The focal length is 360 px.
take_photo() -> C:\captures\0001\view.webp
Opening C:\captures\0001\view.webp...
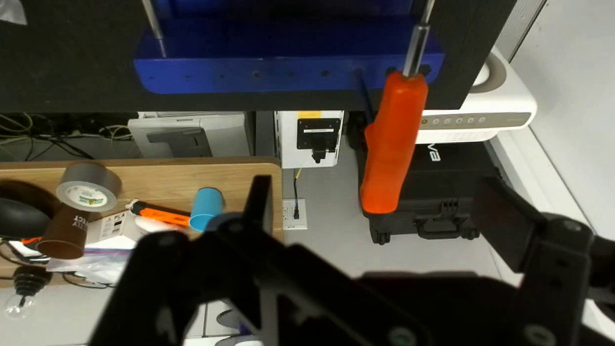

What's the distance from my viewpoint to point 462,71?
0.320 metres
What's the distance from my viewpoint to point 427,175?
1.040 metres
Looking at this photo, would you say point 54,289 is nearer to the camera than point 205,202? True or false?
false
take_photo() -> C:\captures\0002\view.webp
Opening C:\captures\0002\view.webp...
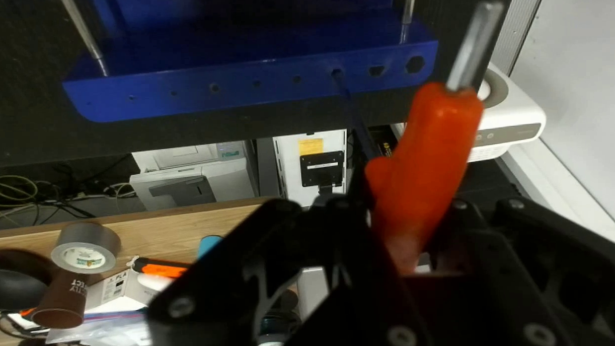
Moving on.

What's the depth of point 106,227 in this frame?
0.702 metres
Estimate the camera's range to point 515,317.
0.072 metres
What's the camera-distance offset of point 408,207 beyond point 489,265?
0.032 metres
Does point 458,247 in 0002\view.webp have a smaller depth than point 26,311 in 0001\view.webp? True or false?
true
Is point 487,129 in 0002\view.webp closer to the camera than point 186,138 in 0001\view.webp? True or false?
true
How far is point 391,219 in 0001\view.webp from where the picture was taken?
1.060 metres
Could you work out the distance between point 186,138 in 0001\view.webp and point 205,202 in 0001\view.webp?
0.483 metres
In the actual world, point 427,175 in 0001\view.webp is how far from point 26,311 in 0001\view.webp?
1.217 metres
